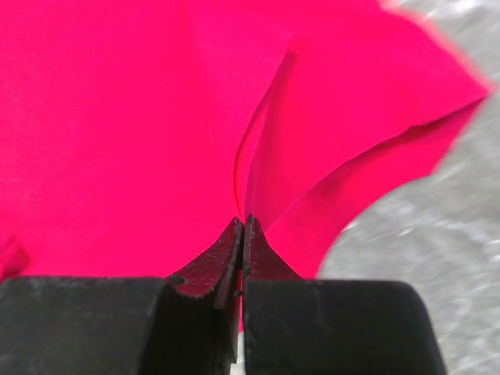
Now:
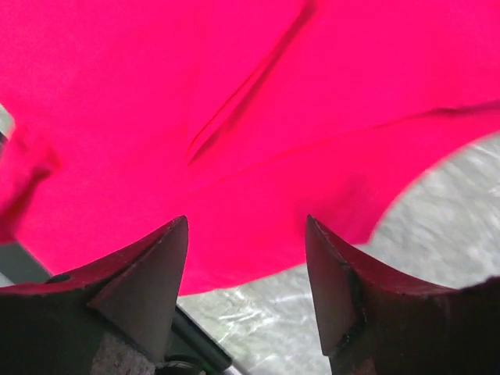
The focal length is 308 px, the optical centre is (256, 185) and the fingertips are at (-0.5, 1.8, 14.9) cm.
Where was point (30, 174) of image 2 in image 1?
[2, 272]
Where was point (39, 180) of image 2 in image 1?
[10, 276]
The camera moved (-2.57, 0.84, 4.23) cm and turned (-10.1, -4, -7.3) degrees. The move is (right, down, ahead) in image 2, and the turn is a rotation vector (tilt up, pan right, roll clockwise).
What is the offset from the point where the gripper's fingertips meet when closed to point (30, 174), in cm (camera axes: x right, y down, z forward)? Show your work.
In image 1: (2, 272)
Lens distortion: small, but the point shifts too little to triangulate reliably
Estimated depth: about 24.1 cm
Right of the camera: about -17.9 cm
Down from the camera: about -0.9 cm
Offset = (right, down, depth) - fingertips = (-17.9, -0.9, 24.1) - (-0.5, 1.8, 14.9) = (-17.4, -2.7, 9.2) cm
Is that point where the fingertips would close? no
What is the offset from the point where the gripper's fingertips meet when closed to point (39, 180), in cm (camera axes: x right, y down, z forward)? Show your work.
In image 1: (10, 276)
Lens distortion: small
With the camera's turn undone = (10, 276) rotated by (10.1, 4, 7.3) degrees = (44, 189)
Parallax in y = 189 - 180 = 9 px, too small to triangulate
Estimated depth: about 24.9 cm
Right of the camera: about -17.7 cm
Down from the camera: about -0.5 cm
Offset = (right, down, depth) - fingertips = (-17.7, -0.5, 24.9) - (-0.5, 1.8, 14.9) = (-17.2, -2.3, 10.0) cm
Is that point where the fingertips would close? no
